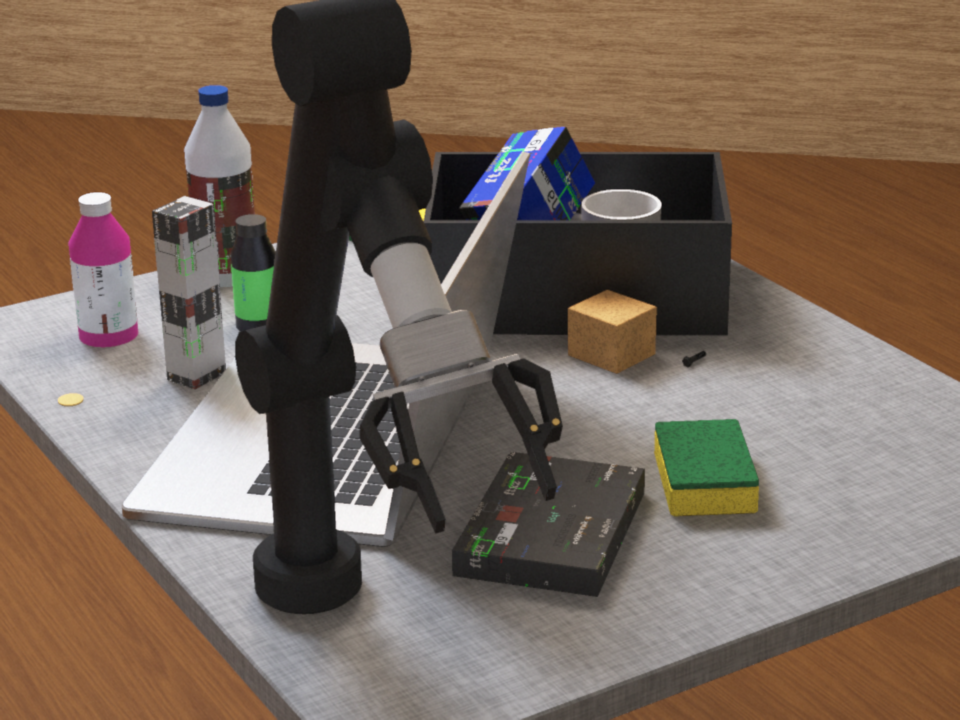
Q1. depth of the coin at pixel (70, 400)
Measure in m. Roughly is fine. Leave out the unit.
A1. 1.9

Q2. depth of the box at pixel (611, 331)
Measure in m. Roughly is fine. Leave out the unit.
A2. 2.0

Q3. depth of the spot at pixel (378, 3)
Measure in m. Roughly is fine. Leave out the unit.
A3. 1.3

Q4. depth of the sponge at pixel (706, 467)
Measure in m. Roughly is fine. Leave out the unit.
A4. 1.7

